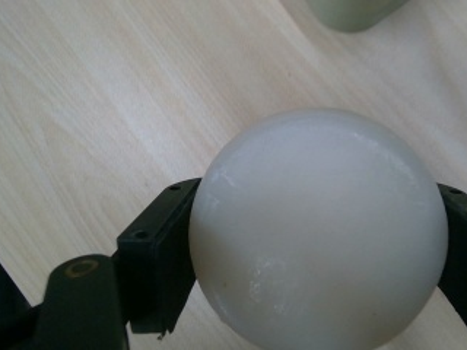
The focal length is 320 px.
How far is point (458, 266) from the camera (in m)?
0.08
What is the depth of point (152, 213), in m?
0.08
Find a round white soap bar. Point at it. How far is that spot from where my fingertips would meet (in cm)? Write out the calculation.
Where the fingertips would meet: pixel (303, 193), depth ≈ 11.2 cm
Round white soap bar: pixel (318, 229), depth ≈ 7.3 cm
Ahead = object depth - fingertip depth = 7.3 - 11.2 = -3.9 cm
Right of the fingertips ≈ 0.1 cm
Down from the fingertips ≈ 0.6 cm
Straight-line distance = sqrt(ahead^2 + right^2 + down^2) = sqrt((-3.9)^2 + 0.1^2 + 0.6^2) = 3.9 cm
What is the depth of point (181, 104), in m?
0.16
